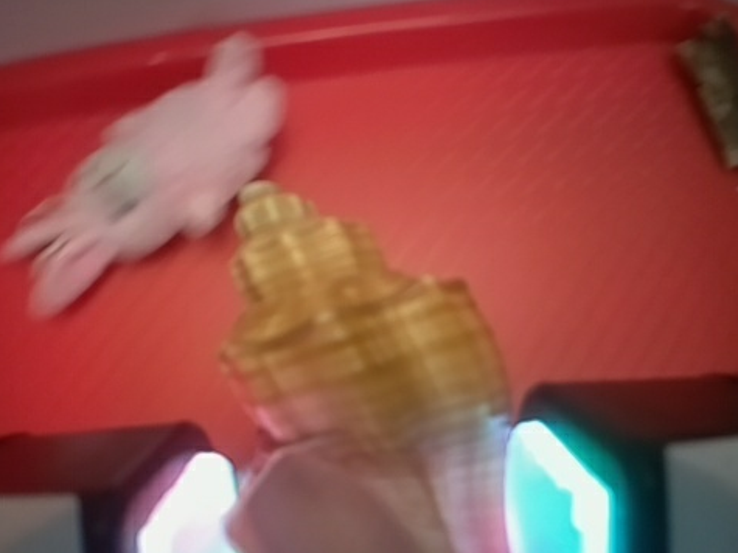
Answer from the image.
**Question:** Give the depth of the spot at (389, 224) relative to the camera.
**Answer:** Roughly 7.6 inches from the viewpoint.

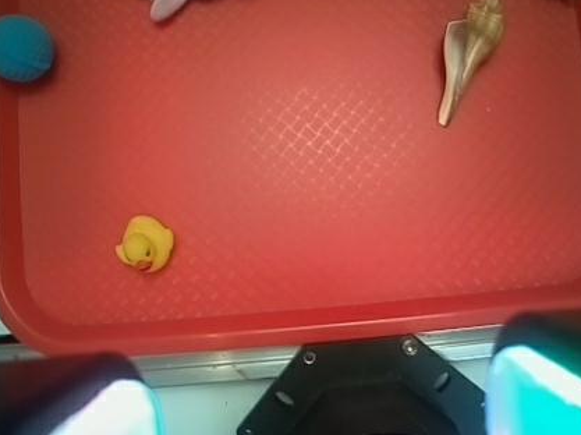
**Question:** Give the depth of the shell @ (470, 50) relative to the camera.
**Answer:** Roughly 11.3 inches from the viewpoint.

